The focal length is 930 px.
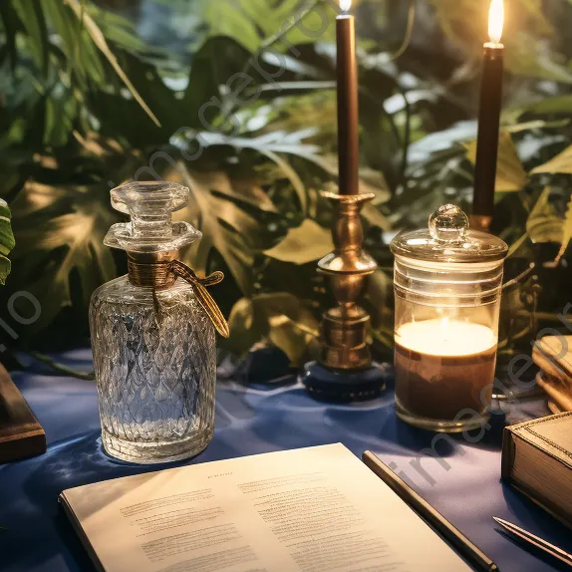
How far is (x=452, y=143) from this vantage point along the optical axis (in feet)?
4.42

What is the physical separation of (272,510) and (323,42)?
0.99 m

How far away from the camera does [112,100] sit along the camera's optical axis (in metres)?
1.23

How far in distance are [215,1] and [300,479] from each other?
38.1 inches

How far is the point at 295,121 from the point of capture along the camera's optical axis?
4.51 ft

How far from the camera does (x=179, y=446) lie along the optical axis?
2.86ft

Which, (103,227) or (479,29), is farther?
(479,29)

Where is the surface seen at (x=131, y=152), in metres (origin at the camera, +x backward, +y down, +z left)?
(-1.20, -0.17, 0.20)

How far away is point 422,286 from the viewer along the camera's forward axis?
93 cm

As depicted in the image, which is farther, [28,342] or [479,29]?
[479,29]

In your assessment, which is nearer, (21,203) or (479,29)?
(21,203)

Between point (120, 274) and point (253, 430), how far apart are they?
31cm

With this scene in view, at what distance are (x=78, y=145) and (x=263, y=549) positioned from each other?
0.70 m

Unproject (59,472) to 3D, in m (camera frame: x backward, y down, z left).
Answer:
(-0.85, 0.17, 0.21)

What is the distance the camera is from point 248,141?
4.06ft

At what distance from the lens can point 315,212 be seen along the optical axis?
1.22 m

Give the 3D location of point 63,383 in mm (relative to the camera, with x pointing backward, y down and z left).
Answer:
(-1064, 111, 253)

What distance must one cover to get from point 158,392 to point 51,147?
0.48 meters

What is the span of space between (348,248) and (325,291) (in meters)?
0.13

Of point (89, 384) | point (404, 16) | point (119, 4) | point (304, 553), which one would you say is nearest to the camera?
point (304, 553)

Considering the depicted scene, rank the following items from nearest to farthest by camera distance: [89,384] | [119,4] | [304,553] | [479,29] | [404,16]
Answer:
[304,553] < [89,384] < [479,29] < [404,16] < [119,4]

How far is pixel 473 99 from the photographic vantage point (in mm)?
1828

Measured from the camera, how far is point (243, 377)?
1.07 meters
